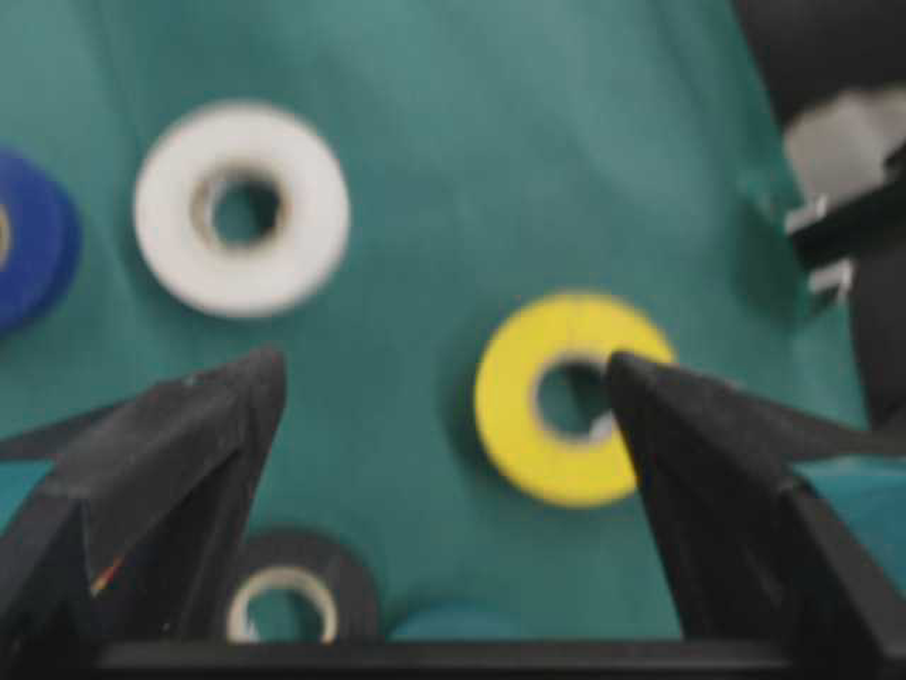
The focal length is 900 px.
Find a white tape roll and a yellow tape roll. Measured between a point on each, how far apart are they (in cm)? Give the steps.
White tape roll: pixel (228, 145), depth ≈ 33.4 cm
Yellow tape roll: pixel (561, 329), depth ≈ 33.0 cm
Gap across the image ≈ 14.1 cm
Depth gap = 33.4 − 33.0 = 0.4 cm
Distance = √(gap across the image² + depth gap²) = √(14.1² + 0.4²) = 14.1 cm
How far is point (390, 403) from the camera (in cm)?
34.3
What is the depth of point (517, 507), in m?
0.340
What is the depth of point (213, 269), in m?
0.328
